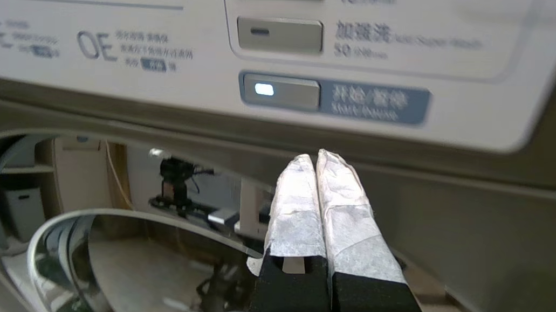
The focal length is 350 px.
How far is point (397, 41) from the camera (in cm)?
11.0
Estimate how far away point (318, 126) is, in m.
0.137
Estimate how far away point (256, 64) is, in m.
0.128
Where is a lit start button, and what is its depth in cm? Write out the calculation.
Location: (280, 91)
Endpoints: (243, 88), (319, 97)
Span in pixels = sqrt((319 - 243)**2 + (97 - 88)**2) = 77 px
Actual span ~ 3.0 cm
Depth = focal length * actual span / span in pixels = 350 * 3.0 / 77 = 13.6 cm
